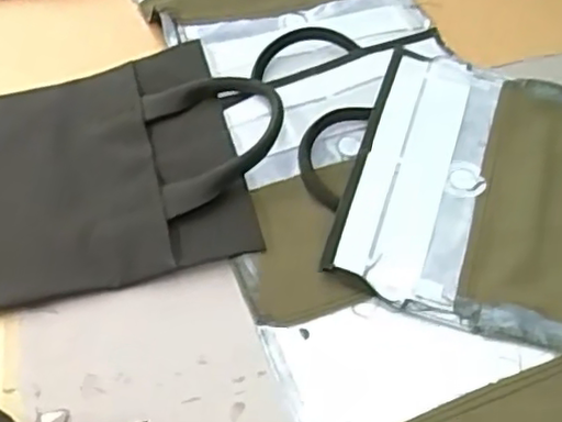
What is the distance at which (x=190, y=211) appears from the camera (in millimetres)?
542

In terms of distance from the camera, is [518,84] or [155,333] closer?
[155,333]

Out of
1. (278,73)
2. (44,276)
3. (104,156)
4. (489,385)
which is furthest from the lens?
(278,73)

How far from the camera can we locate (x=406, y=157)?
1.841 feet

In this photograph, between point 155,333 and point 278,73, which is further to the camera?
point 278,73

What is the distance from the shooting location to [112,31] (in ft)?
2.408

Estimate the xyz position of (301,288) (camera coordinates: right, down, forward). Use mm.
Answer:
(14, 54, 502)

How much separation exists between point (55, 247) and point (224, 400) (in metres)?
0.175

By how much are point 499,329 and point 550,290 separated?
4.8cm

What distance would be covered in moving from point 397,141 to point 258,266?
0.507 feet

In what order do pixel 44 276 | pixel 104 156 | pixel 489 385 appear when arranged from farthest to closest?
pixel 104 156
pixel 44 276
pixel 489 385

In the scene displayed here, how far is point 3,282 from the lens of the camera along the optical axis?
0.515 meters

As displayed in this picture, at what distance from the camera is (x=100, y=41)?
28.91 inches

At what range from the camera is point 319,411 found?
0.446 meters

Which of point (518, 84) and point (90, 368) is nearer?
point (90, 368)

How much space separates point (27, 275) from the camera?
0.520 meters

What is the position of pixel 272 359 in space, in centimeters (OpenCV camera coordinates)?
(-0.5, 9.8, 47.7)

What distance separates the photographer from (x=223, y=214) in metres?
0.547

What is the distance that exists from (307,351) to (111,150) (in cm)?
23.3

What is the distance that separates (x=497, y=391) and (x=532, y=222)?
0.140m

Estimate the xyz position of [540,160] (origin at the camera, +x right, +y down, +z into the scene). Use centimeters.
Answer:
(20.4, -3.9, 56.3)

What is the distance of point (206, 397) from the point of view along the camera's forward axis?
459 mm

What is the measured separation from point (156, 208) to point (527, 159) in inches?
11.42
